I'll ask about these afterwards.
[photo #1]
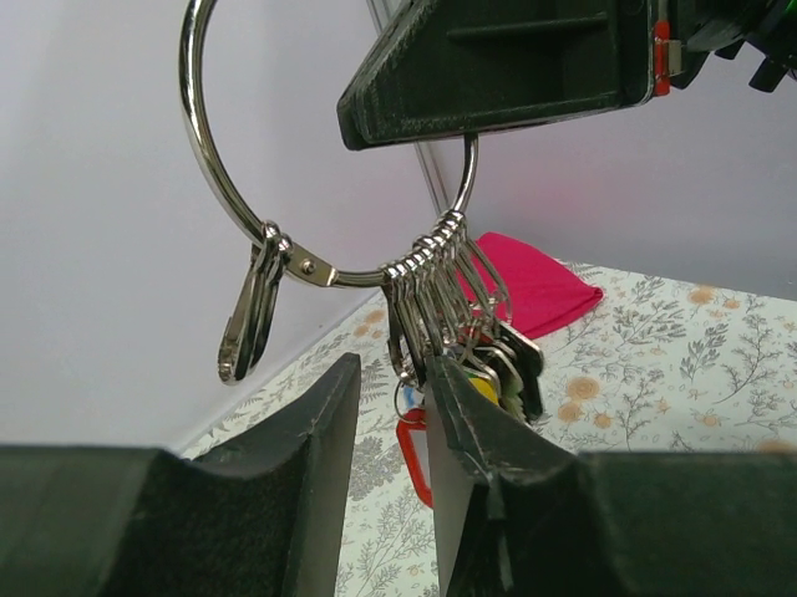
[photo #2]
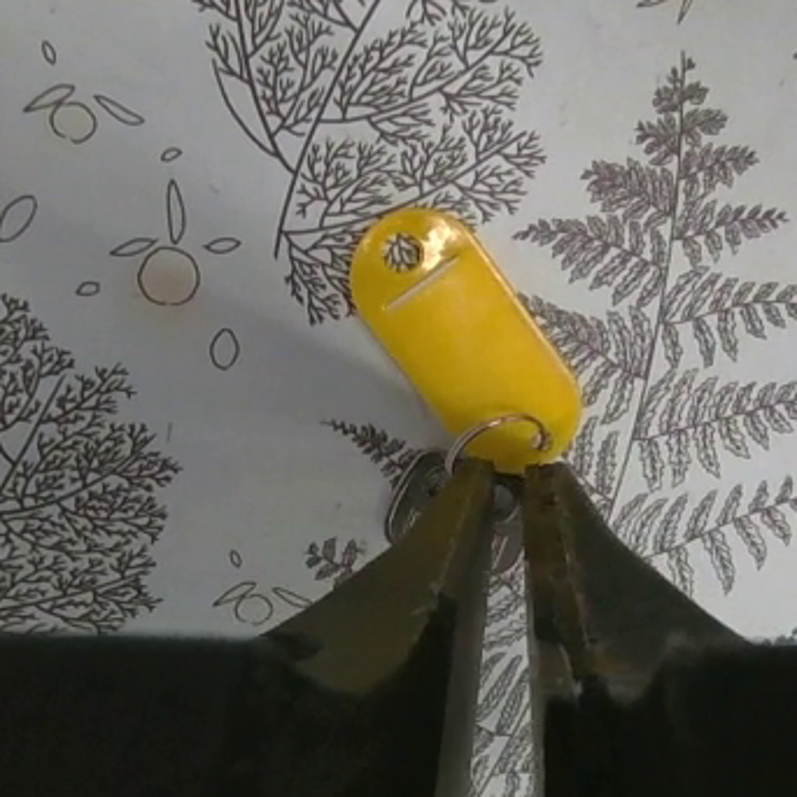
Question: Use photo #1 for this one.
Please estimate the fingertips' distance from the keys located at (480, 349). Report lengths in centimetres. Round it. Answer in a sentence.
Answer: The keys located at (480, 349) lies roughly 3 centimetres from the fingertips.

